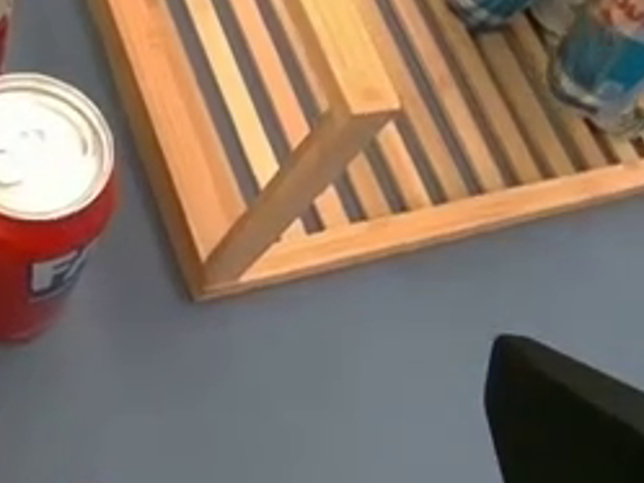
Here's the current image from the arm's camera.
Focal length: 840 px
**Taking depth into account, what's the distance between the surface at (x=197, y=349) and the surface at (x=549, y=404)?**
Looks like 30.0cm.

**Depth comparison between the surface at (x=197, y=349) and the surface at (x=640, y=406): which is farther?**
the surface at (x=197, y=349)

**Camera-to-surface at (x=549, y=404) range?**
About 9.8cm from the camera.

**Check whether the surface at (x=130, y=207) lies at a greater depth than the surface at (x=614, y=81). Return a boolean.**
False

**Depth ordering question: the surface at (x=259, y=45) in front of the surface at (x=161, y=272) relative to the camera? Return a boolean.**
False

